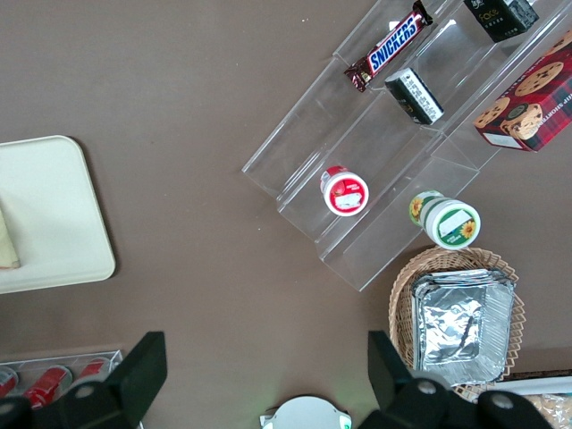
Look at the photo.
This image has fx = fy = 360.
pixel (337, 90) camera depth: 0.561 metres
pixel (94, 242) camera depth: 0.620 metres
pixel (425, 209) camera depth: 0.413 metres
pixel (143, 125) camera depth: 0.571 metres
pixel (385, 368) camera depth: 0.114 metres
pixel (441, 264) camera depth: 0.641 metres
